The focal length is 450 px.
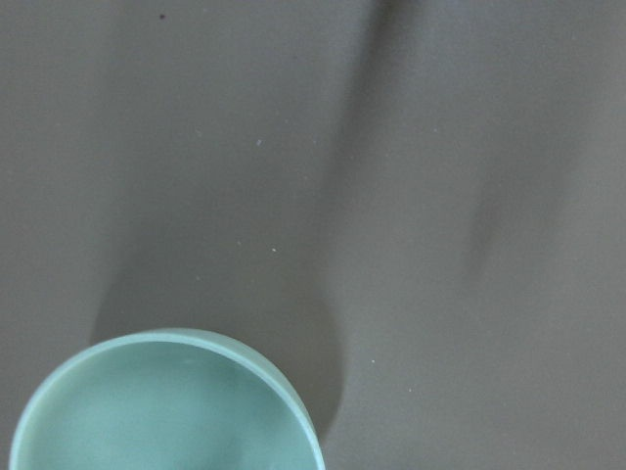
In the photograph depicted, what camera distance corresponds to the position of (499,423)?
0.762 feet

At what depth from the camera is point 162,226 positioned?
9.14 inches

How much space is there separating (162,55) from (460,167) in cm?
15.7

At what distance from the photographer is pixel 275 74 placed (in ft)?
0.727

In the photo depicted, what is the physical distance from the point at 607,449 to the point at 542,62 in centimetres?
19.8

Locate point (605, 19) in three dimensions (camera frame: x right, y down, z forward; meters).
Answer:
(0.137, -0.101, 0.211)

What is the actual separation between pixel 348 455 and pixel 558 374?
0.116m

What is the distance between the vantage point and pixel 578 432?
0.756 feet

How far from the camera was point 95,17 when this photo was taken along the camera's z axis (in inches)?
8.81

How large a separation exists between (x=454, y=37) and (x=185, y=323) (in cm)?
19.5

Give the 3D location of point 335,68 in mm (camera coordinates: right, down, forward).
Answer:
(11, -80, 220)

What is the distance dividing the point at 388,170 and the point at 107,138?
143 millimetres

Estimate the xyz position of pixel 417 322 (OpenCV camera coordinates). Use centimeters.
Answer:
(5.2, 4.5, 23.0)

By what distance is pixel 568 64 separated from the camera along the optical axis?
0.214 metres

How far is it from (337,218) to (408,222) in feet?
0.115

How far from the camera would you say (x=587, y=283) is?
22.3 cm

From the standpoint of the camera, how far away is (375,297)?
0.230 m

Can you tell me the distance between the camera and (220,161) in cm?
22.7
